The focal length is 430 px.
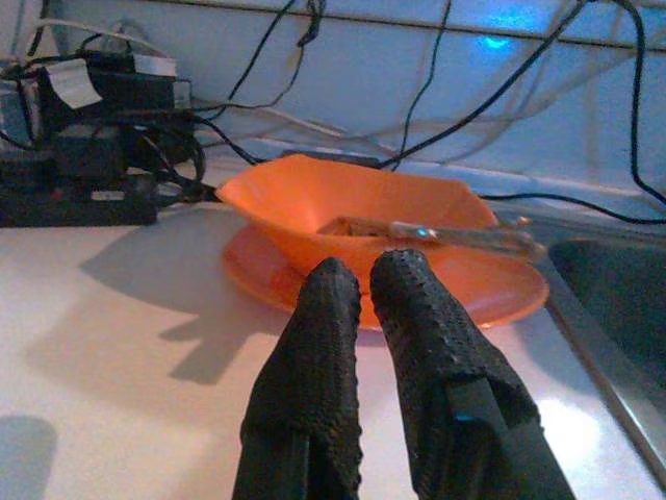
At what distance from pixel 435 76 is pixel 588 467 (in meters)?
0.44

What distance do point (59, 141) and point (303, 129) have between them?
307mm

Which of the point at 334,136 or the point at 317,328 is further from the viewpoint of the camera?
the point at 334,136

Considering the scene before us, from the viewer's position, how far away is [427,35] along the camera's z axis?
1.598ft

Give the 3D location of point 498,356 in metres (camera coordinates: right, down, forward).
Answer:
(0.026, 0.017, 0.067)

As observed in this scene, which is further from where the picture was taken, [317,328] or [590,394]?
[590,394]

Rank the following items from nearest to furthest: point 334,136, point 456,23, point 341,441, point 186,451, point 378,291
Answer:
point 341,441 < point 378,291 < point 186,451 < point 456,23 < point 334,136

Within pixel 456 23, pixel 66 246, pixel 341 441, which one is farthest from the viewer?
pixel 456 23

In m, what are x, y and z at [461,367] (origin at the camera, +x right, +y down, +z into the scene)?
(0.018, 0.017, 0.062)

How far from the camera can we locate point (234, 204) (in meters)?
0.24

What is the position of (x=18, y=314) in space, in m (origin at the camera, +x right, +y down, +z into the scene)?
(-0.181, 0.036, 0.235)

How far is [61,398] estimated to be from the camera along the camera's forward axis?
0.18 meters

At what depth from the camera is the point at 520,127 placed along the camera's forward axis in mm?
519

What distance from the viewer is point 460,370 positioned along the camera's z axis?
6.2 cm

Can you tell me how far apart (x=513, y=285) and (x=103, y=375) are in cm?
26.4

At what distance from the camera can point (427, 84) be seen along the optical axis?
505 mm

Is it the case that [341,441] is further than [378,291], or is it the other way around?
[378,291]

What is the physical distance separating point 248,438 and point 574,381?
22.5cm

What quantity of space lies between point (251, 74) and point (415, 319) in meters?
0.55

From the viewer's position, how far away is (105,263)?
29.7 cm

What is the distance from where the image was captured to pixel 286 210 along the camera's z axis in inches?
12.86

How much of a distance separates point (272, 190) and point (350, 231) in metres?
0.07

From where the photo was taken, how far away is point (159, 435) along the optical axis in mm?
171
